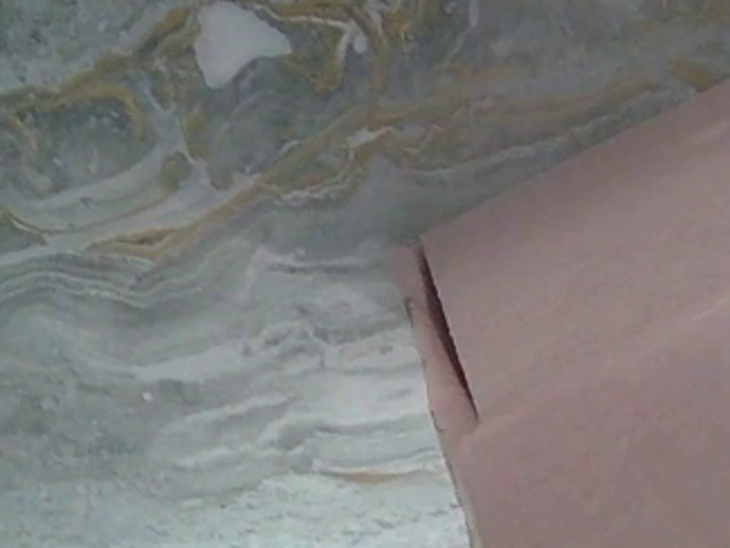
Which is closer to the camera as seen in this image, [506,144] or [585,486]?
[585,486]

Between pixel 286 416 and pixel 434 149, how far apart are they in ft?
0.25

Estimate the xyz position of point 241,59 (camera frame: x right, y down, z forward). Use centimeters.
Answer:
(-2.8, -5.0, 21.4)

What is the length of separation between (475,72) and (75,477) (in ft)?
0.47

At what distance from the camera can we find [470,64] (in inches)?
8.36

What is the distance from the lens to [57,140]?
0.22m

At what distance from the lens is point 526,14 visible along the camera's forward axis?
0.21m

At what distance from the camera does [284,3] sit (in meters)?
0.21

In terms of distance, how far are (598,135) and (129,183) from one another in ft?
0.38

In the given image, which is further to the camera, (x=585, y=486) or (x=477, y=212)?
(x=477, y=212)

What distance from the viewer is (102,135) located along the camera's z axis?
218 millimetres

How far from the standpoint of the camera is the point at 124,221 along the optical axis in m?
0.22

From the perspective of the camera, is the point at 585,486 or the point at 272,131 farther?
the point at 272,131

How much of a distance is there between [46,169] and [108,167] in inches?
0.58

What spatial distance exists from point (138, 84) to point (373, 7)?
5.8cm

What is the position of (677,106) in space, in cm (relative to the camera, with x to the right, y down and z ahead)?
(7.6, -4.1, 20.9)

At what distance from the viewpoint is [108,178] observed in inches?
8.66

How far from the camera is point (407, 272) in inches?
8.51

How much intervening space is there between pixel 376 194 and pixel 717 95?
8.5cm

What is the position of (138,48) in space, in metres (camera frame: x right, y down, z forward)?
(-0.052, -0.053, 0.214)

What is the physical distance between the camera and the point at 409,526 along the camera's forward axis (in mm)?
233
